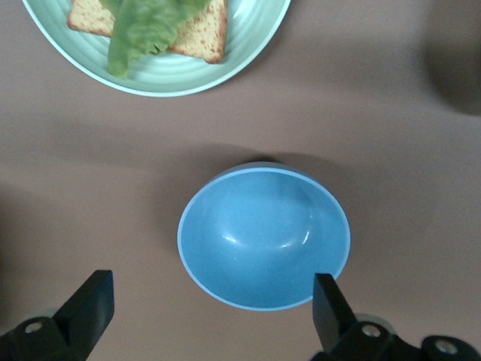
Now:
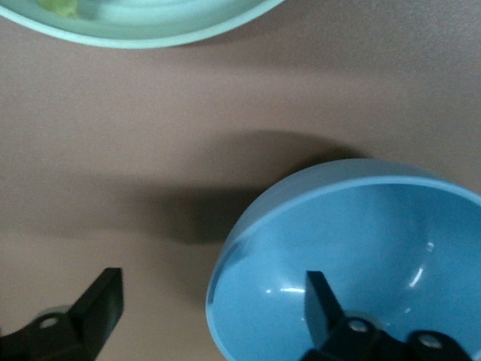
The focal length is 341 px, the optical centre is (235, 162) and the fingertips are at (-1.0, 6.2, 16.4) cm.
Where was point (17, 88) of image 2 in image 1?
[86, 109]
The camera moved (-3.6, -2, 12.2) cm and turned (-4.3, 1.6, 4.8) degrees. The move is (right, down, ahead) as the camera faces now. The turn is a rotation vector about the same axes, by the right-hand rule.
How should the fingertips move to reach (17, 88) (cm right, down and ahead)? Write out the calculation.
Match in image 1: (86, 109)
Lens distortion: small
Without the rotation = (86, 109) rotated by (4.3, -1.6, -4.8) degrees = (67, 95)
Shift in x = 67 - 17 = 50 px
Pixels from centre = 67 - 235 = -168 px
Depth = (focal length · move right - pixels from centre · move ahead) / shift = (341 · (-3.6) - (-168) · 12.2) / 50 = (-1227.6 - (-2049.6)) / 50 = 822 / 50 = 16.4 cm
Right of the camera = (x - centre x) · depth / focal length = (17 - 235) · 16.4 / 341 = -10.5 cm
Down from the camera = (y - centre y) · depth / focal length = (88 - 162) · 16.4 / 341 = -3.6 cm
Offset = (right, down, depth) - fingertips = (-10.5, -3.6, 16.4) - (-1.0, 6.2, 16.4) = (-9.5, -9.8, 0.0) cm
Is that point where the fingertips would close? no
